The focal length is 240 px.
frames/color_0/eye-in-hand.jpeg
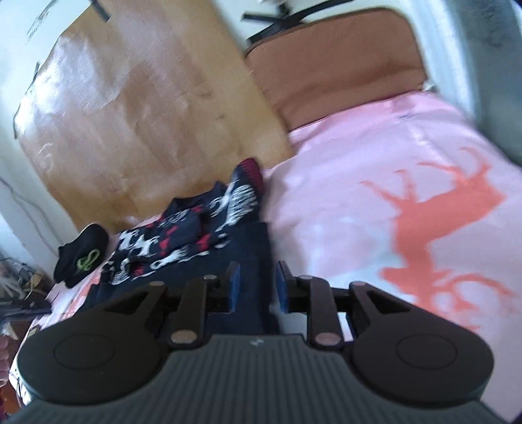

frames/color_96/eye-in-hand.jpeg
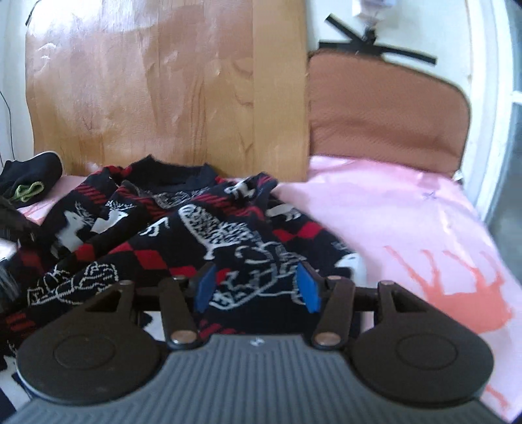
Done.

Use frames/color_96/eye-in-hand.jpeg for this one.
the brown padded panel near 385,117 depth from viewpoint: 339 millimetres
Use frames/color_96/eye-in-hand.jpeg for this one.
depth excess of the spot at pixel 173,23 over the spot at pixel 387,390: 282 millimetres
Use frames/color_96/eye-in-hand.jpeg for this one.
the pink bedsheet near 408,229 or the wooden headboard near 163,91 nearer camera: the pink bedsheet
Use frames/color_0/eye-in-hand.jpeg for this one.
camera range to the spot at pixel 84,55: 377 millimetres
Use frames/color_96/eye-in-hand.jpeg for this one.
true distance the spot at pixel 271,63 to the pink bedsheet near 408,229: 318 millimetres
